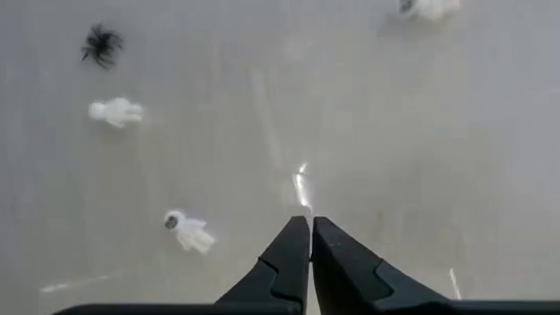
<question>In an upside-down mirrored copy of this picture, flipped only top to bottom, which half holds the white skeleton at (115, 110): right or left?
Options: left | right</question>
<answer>left</answer>
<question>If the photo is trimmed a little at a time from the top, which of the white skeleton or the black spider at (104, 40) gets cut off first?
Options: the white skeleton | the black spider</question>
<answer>the black spider</answer>
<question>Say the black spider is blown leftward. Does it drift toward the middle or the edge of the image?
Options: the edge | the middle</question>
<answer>the edge</answer>
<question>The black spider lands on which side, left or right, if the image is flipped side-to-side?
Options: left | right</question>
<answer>right</answer>
